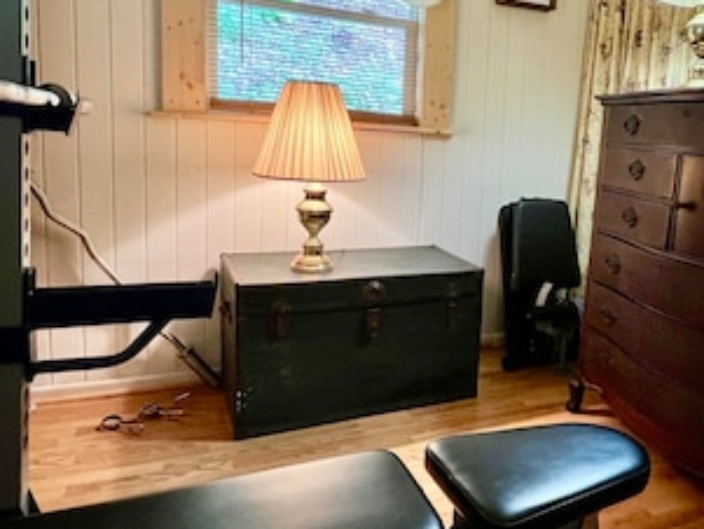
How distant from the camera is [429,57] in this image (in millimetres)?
2637

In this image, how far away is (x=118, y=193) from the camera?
2536 millimetres

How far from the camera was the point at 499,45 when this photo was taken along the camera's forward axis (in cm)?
273

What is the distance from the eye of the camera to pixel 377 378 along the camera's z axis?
236cm

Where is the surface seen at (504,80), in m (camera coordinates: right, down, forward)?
(0.76, -0.90, 2.77)

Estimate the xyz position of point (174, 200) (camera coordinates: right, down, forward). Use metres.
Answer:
(-0.65, -0.27, 2.59)

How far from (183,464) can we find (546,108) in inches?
85.8

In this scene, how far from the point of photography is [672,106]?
1630mm

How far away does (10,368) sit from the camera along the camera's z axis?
1.14m

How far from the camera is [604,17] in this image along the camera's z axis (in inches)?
104

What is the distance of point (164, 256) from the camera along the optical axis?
8.60ft

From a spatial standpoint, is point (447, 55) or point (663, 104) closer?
point (663, 104)

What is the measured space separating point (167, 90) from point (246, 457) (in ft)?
4.47

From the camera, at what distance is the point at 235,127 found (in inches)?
101

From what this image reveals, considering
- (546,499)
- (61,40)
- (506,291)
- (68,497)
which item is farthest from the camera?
(506,291)

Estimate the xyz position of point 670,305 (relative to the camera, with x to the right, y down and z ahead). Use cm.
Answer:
(98, 13, 166)

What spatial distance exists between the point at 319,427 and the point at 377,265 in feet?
2.08

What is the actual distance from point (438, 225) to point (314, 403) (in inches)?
40.7

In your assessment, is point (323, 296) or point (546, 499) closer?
point (546, 499)

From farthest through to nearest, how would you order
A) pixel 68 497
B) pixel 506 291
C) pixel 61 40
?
pixel 506 291 → pixel 61 40 → pixel 68 497

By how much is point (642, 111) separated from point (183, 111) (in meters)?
1.70

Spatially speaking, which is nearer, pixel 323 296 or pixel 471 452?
pixel 471 452

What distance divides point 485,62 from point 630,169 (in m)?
1.14
